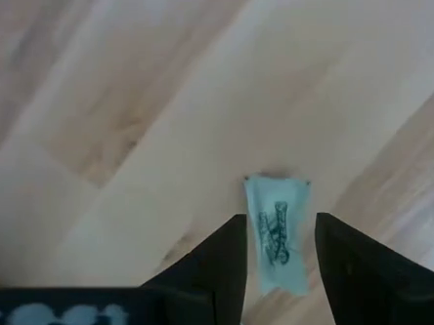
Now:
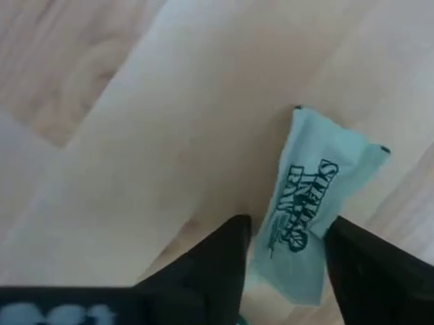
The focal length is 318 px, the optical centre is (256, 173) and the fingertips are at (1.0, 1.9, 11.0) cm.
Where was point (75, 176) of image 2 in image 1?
[107, 207]
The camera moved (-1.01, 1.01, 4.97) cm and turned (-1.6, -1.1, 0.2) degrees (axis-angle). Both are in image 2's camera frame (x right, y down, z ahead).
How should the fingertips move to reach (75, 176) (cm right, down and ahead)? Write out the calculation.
In image 1: (107, 207)
Lens distortion: small
Corrected for the turn = (107, 207) rotated by (1.6, 1.1, -0.2) degrees = (115, 198)
Shift in x = 115 - 75 = 40 px
Pixels from centre = 115 - 256 = -141 px
Depth = (focal length * move right - pixels from centre * move ahead) / shift = (318 * (-1.01) - (-141) * 4.97) / 40 = (-321.18 - (-700.77)) / 40 = 379.59 / 40 = 9.5 cm
Right of the camera = (x - centre x) * depth / focal length = (75 - 256) * 9.5 / 318 = -5.4 cm
Down from the camera = (y - centre y) * depth / focal length = (176 - 173) * 9.5 / 318 = 0.1 cm
Offset = (right, down, depth) - fingertips = (-5.4, 0.1, 9.5) - (1.0, 1.9, 11.0) = (-6.4, -1.8, -1.5) cm
Between the fingers? no
